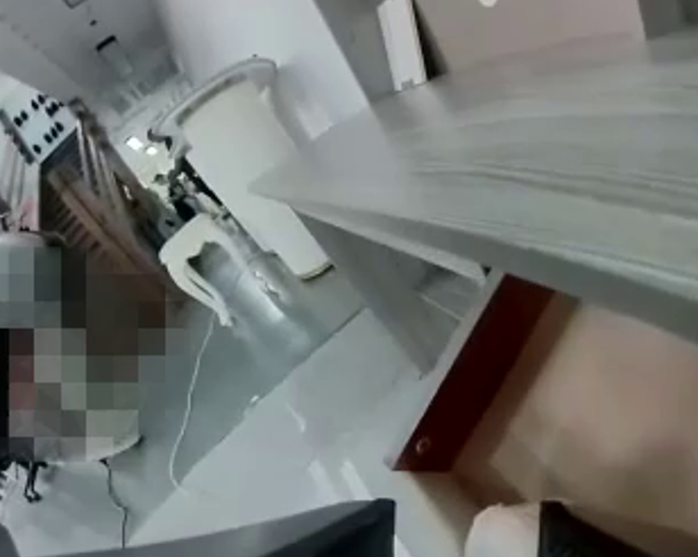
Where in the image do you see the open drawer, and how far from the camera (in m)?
(470, 361), 0.182 m

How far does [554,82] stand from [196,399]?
4.602ft

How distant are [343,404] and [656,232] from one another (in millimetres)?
1089

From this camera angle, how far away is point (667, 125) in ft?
0.247

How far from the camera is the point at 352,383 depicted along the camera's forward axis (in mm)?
1050

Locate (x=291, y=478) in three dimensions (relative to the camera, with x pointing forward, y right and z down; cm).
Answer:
(103.4, -22.1, 62.5)

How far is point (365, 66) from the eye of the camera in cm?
76.5

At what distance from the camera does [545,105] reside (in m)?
0.152

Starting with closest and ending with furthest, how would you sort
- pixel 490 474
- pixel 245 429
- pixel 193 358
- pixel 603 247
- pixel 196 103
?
pixel 603 247 < pixel 490 474 < pixel 245 429 < pixel 196 103 < pixel 193 358

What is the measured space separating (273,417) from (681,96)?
3.571ft

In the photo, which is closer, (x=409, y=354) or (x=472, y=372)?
(x=472, y=372)

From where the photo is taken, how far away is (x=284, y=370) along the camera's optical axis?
1041 mm

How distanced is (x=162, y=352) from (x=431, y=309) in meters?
1.771

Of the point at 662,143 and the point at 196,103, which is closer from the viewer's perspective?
the point at 662,143

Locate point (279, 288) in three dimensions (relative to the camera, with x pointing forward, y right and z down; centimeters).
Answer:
(159.5, -30.6, 4.2)

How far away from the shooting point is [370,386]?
1071 millimetres

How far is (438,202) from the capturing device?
0.372ft

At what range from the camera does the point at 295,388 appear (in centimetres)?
100.2
